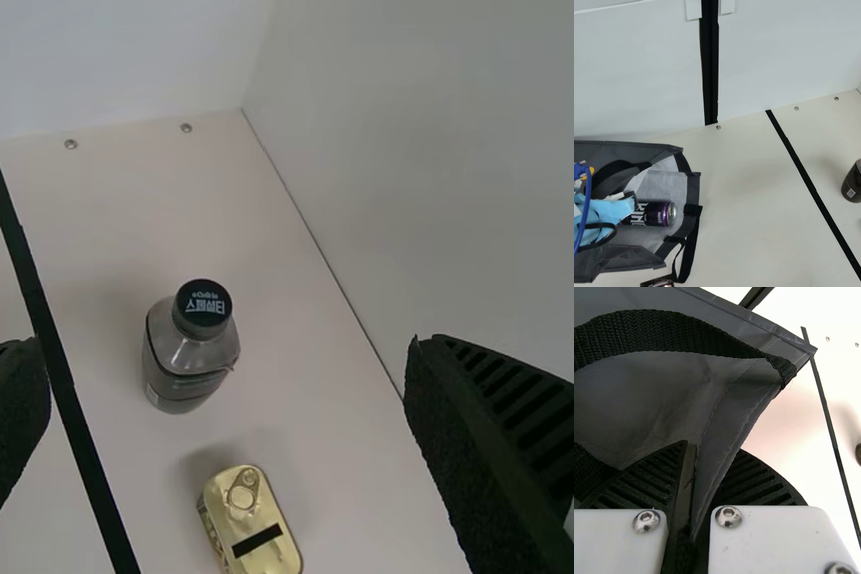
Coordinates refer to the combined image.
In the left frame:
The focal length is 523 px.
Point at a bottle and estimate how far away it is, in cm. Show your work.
Pixel: (187, 368)
Opposite edges: (144, 344), (239, 344)
Apparent size = 239 - 144 = 95 px
Physical size ~ 7.1 cm
Depth = focal length * physical size / apparent size = 523 * 7.1 / 95 = 39.1 cm
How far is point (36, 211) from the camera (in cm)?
53.6
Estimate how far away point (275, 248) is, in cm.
59.7
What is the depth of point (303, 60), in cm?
55.0
